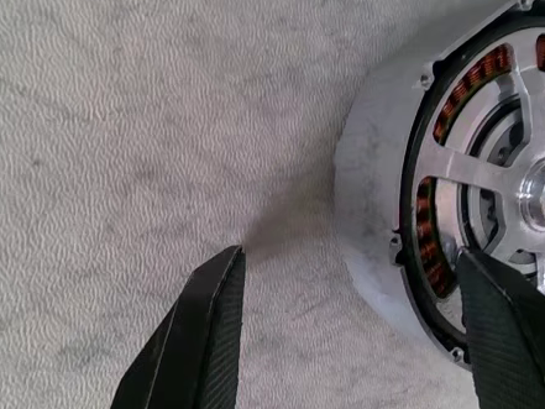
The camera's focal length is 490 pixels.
Q: In the actual world, the point at (152,64) is how far from the point at (257,325)? Roughly is fine. Tell me briefly.
A: About 63 millimeters apart.
Q: Give me the range from the camera to the point at (257,325). Roughly is fine. Answer in a sentence.
A: That's 116 millimeters.
Q: How far into the scene is the point at (477,35), counting from the camera? Roughly is fine. Answer in a sentence.
A: The camera is 102 millimeters from the point at (477,35).
Q: How far apart, point to point, are the point at (477,35) and the point at (21,61)? Roughly is fine. Answer in a sentence.
A: My estimate is 91 millimeters.
Q: Tell me the distance between the point at (215,190) and the point at (340,151). Roughly is fine. Tell me briefly.
A: Around 31 millimeters, point to point.
